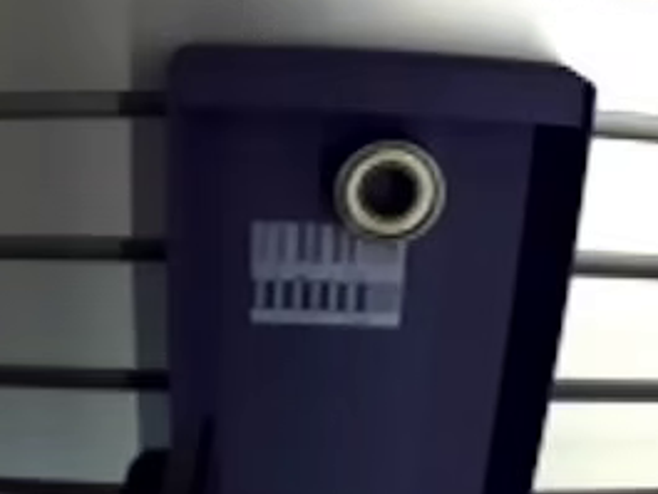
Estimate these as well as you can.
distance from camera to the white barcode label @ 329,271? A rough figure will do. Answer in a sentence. Measured from the camera, the white barcode label @ 329,271 is 314 millimeters away.
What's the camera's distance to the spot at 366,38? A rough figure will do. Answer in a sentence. The z-distance from the camera to the spot at 366,38 is 295 millimeters.
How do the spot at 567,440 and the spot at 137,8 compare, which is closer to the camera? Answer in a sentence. Of the spot at 567,440 and the spot at 137,8, the one in front from the camera's view is the spot at 137,8.
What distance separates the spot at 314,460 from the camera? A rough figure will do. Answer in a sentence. The estimated depth of the spot at 314,460 from the camera is 340 millimeters.
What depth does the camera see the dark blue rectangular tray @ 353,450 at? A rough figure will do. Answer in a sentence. The depth of the dark blue rectangular tray @ 353,450 is 339 millimeters.
